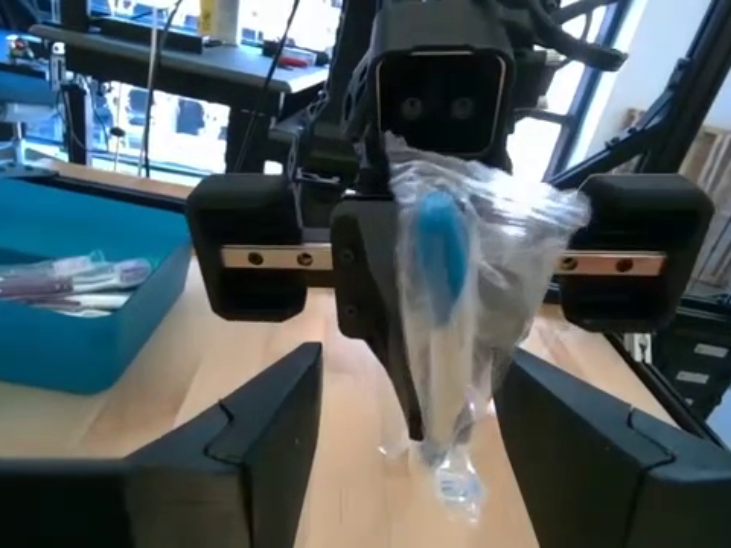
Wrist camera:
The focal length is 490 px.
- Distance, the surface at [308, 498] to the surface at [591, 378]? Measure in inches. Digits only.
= 12.7
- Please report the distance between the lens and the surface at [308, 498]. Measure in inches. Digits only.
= 11.4
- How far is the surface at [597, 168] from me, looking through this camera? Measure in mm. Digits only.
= 541
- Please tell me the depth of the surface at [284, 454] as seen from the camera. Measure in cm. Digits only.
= 7.3
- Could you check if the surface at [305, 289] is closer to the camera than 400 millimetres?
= Yes
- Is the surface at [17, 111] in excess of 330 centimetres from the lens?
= No
